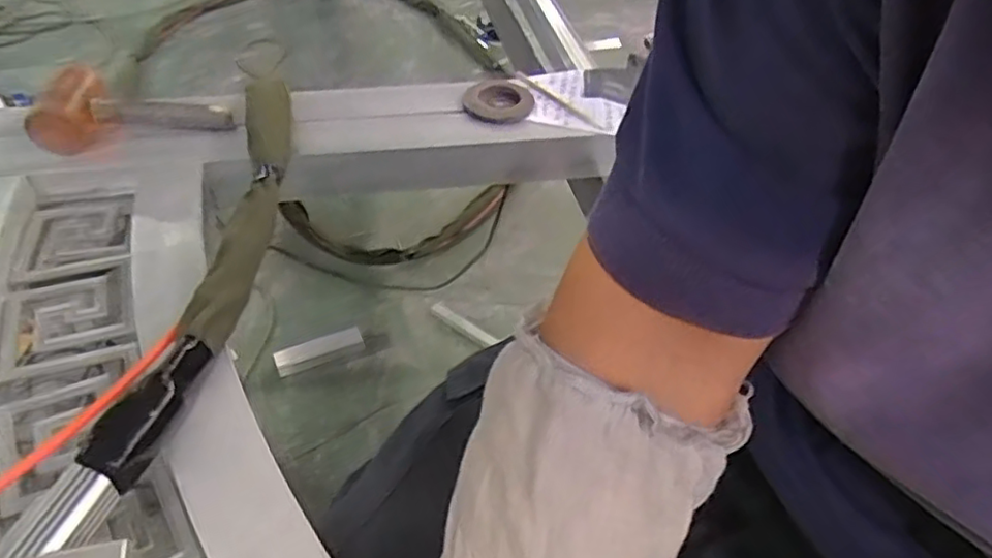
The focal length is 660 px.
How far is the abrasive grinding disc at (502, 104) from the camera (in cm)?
90.3
